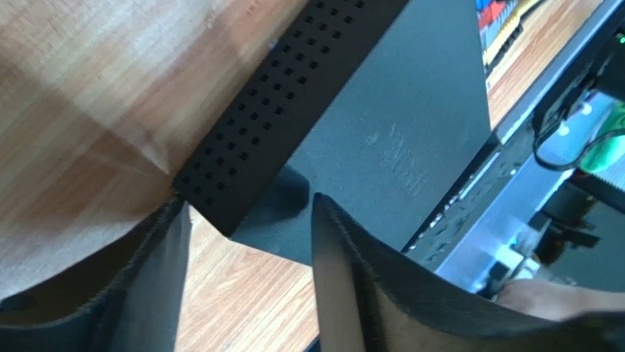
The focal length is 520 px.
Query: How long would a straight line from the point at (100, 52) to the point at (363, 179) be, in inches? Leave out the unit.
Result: 4.1
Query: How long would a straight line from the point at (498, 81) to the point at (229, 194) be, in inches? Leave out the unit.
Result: 9.6
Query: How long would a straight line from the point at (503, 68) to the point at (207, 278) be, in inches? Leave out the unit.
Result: 8.8
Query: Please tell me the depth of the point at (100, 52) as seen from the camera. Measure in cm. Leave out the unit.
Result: 9.8
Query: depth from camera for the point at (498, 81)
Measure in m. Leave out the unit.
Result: 0.328
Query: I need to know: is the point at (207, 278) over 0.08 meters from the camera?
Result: yes
